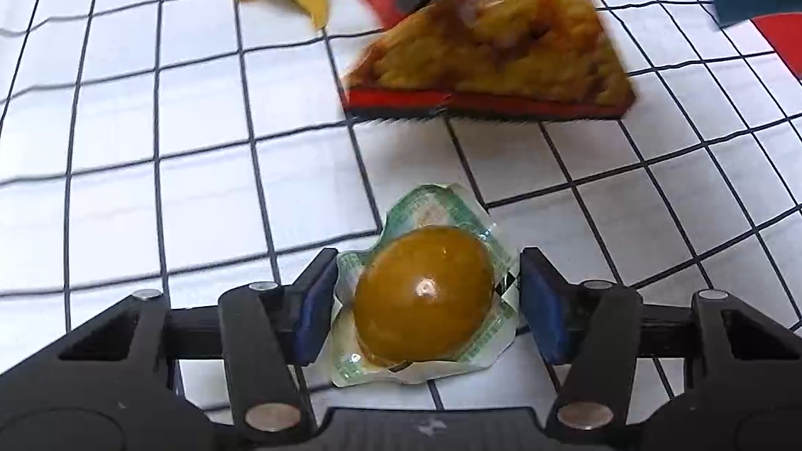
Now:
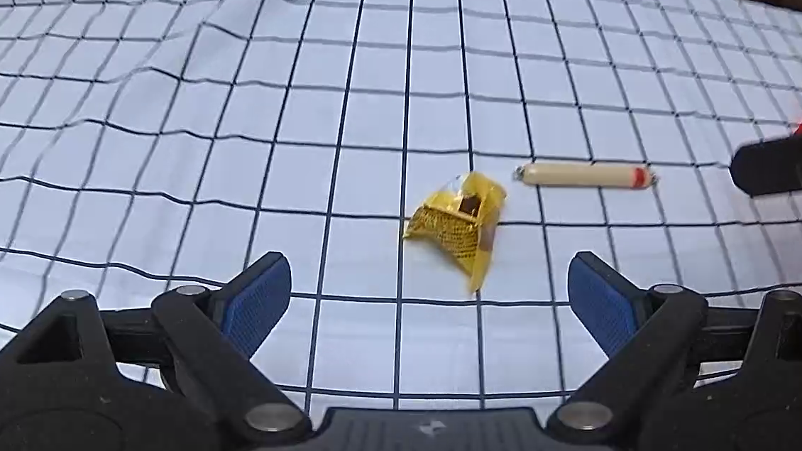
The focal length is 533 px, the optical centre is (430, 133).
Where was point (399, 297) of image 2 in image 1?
[241, 51]
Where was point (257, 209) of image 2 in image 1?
[90, 16]
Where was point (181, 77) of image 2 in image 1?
out of view
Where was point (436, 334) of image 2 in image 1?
[286, 74]
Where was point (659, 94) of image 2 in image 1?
out of view
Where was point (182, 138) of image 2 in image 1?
out of view
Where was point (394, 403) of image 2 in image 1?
[253, 149]
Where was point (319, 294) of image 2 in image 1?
[158, 67]
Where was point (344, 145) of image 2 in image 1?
out of view
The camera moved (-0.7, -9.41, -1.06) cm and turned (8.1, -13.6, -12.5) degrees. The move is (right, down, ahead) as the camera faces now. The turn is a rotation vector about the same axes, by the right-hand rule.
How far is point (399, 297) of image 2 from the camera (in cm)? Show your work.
Same point in image 1: (241, 51)
Lens distortion: too large to triangulate
Depth by eye ~ 24.9 cm
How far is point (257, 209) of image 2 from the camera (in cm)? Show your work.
Same point in image 1: (90, 16)
Lens distortion: too large to triangulate
Depth by eye ~ 27.3 cm
